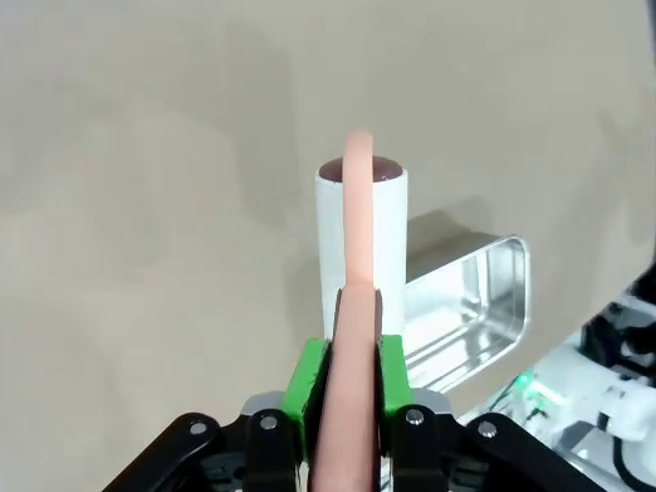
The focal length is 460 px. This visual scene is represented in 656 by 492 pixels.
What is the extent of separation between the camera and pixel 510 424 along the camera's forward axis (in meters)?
0.105

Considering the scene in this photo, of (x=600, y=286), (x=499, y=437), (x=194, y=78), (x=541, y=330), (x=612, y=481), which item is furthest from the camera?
(x=612, y=481)

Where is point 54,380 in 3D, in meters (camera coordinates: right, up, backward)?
(-0.206, -0.101, -0.291)

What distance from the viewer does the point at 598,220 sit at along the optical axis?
58.0 centimetres

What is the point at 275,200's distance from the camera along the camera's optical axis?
1.140 ft

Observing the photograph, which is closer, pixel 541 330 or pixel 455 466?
pixel 455 466

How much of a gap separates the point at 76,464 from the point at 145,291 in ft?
0.550

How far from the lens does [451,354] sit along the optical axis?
17.66 inches

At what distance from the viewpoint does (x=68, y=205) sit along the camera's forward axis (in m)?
0.275

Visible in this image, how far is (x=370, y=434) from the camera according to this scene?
12.0 cm

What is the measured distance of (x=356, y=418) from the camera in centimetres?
12.3

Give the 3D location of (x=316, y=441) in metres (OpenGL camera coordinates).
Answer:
(-0.004, -0.056, -0.124)

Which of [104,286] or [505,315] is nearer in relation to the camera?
[104,286]

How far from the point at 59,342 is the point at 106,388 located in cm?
5.2

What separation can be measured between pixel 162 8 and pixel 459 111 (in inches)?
11.02

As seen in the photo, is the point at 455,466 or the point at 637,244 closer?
the point at 455,466

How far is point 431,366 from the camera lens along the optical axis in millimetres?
438

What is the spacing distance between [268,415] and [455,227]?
1.189ft

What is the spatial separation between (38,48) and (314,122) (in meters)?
0.215

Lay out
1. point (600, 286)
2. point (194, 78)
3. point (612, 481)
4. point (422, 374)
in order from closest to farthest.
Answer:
1. point (194, 78)
2. point (422, 374)
3. point (600, 286)
4. point (612, 481)

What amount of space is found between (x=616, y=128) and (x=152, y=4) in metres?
0.617

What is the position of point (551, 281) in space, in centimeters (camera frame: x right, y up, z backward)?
(29.1, -4.7, -54.9)

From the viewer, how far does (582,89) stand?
1.651 ft
